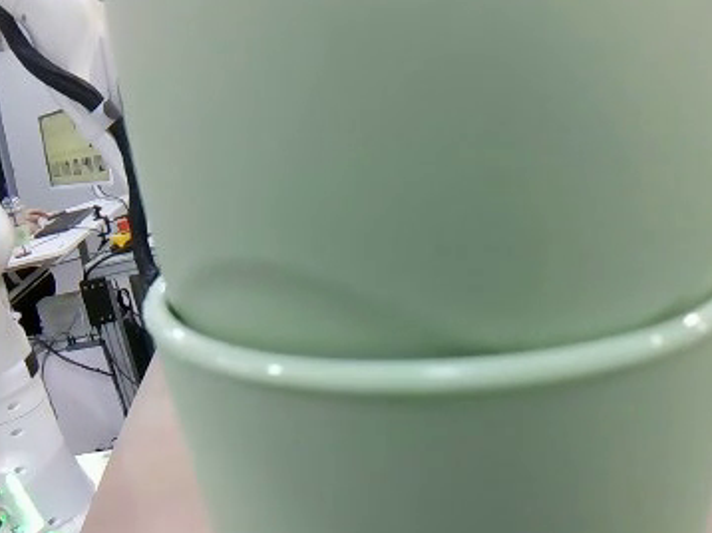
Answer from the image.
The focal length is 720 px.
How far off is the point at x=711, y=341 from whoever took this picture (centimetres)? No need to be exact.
7 centimetres

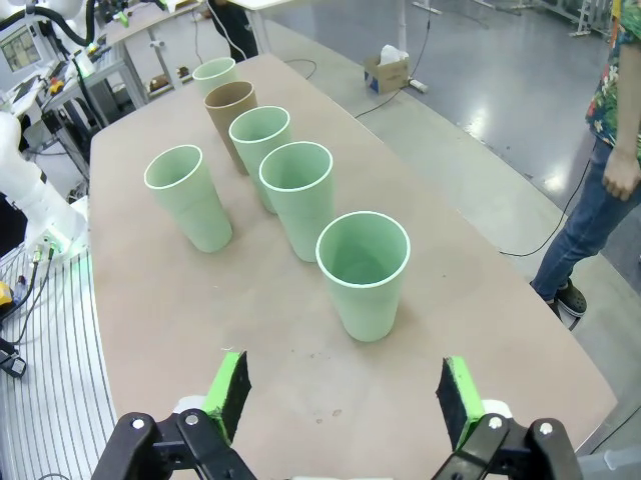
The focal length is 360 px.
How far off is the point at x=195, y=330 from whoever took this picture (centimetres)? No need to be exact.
49 centimetres

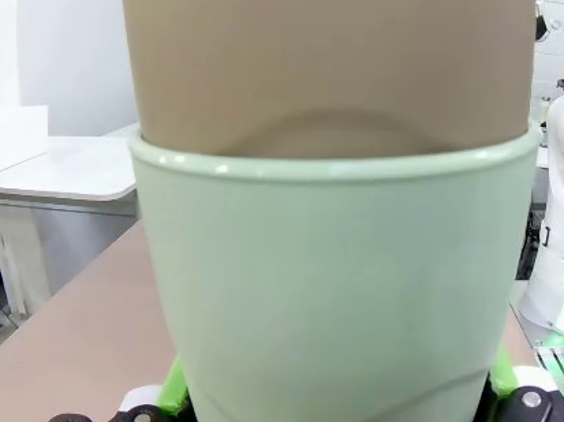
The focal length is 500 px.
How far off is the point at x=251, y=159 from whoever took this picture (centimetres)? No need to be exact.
6 centimetres

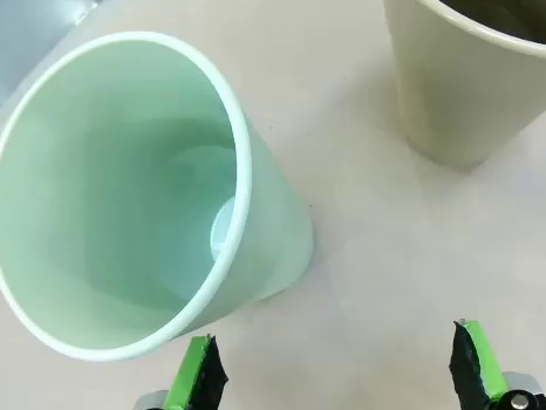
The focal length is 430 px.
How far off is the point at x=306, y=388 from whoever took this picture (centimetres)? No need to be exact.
24 centimetres

